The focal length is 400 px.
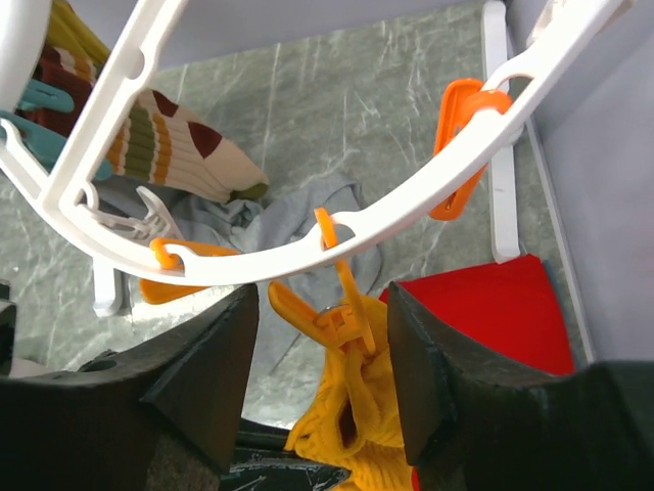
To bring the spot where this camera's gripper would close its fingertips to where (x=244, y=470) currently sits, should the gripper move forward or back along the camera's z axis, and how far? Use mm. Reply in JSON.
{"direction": "forward", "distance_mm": 24}

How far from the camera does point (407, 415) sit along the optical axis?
0.333 ft

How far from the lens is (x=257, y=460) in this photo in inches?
6.86

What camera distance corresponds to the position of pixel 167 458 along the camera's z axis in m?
0.071

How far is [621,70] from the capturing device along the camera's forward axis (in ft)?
1.309

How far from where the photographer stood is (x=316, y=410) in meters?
0.176

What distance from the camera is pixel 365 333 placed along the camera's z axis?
16.0cm

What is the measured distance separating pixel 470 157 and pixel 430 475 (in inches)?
2.90

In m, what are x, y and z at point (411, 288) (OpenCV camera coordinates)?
(0.091, 0.054, 0.479)

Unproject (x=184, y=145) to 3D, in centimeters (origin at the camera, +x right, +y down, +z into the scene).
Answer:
(-15.0, -9.7, 39.9)

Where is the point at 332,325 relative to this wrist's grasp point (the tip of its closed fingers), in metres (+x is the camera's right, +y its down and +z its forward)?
(0.005, 0.013, 0.004)

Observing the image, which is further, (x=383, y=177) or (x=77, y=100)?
(x=383, y=177)

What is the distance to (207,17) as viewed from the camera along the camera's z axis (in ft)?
1.819

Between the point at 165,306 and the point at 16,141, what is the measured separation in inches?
16.71

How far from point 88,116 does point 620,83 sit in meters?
0.474

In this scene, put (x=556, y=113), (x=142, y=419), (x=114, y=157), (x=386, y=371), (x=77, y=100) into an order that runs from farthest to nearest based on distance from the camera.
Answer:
(x=556, y=113), (x=114, y=157), (x=77, y=100), (x=386, y=371), (x=142, y=419)

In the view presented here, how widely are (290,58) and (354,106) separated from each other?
0.127m

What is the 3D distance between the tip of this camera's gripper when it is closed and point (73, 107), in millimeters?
236

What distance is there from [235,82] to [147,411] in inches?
24.66

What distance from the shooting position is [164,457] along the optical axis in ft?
0.231

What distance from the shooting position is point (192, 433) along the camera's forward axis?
8.1 cm

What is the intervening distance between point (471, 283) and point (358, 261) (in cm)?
14.7

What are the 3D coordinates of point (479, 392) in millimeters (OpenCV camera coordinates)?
(18, 19, 50)

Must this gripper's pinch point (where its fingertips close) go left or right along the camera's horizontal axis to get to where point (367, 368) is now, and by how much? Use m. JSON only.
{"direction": "right", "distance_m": 0.019}

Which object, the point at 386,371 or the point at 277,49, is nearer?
the point at 386,371

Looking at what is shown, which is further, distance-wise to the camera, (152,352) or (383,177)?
(383,177)

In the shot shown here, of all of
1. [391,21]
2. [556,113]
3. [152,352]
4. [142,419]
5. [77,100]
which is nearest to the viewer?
[142,419]
